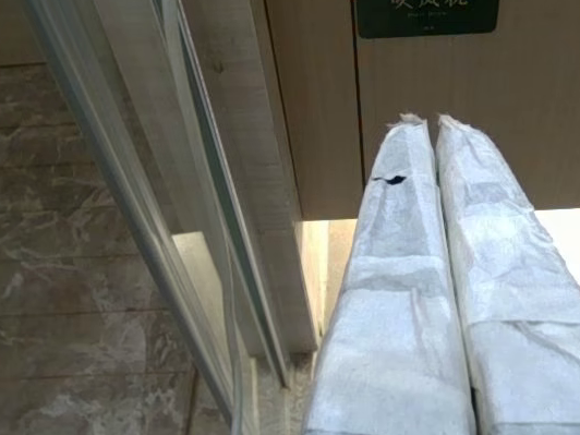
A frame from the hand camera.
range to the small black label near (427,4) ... 19 in
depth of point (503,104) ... 21 in
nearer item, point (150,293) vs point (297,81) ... Point (297,81)
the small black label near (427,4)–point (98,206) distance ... 24 in
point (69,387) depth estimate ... 31 in
